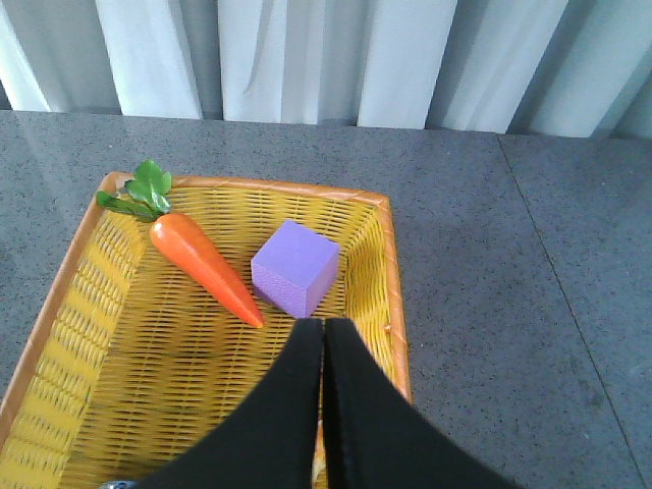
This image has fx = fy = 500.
Point to a yellow basket, then give the depth in metres.
=> (391, 266), 0.46 m
the depth at the spot at pixel (487, 441)? Roughly is fine.
=> 0.44 m.
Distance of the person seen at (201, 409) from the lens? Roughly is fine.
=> This image doesn't seem to have a person in it.
